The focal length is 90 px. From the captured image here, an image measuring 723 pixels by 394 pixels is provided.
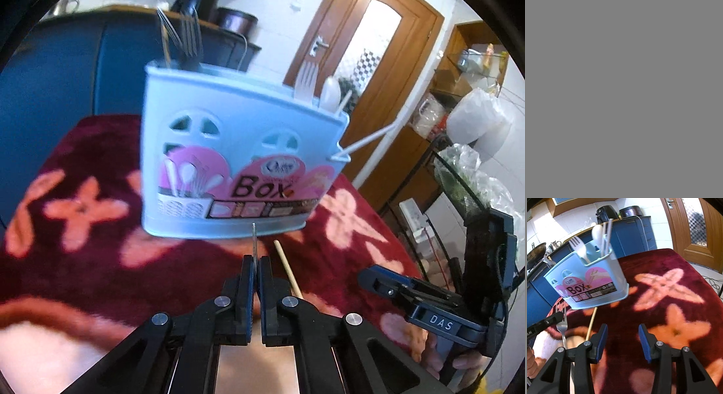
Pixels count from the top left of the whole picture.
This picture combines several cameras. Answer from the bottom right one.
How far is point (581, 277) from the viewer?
16.8 centimetres

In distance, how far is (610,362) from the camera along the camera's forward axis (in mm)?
108

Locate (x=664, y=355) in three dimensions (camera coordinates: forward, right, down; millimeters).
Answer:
(58, 32, 47)

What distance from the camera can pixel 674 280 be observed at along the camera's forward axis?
19.6 cm

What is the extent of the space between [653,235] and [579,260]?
1506 millimetres

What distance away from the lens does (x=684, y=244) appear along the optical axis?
1.00 meters

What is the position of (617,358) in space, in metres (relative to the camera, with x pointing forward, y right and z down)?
(0.111, -0.010, 0.089)

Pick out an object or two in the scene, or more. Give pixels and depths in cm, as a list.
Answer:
- fork [562,326]: 13.7 cm
- red flowered cloth [675,306]: 14.3 cm

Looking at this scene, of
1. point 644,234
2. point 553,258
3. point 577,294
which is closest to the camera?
point 577,294

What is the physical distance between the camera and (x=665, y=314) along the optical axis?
0.14 m

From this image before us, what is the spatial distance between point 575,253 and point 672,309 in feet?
0.63

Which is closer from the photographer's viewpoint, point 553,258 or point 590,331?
point 590,331

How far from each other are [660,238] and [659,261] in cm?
129.2

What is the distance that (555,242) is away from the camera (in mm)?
665

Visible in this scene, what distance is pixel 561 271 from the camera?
157mm

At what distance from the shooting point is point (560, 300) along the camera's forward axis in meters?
0.34

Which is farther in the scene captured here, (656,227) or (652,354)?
(656,227)

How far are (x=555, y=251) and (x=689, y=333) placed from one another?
2.505 ft
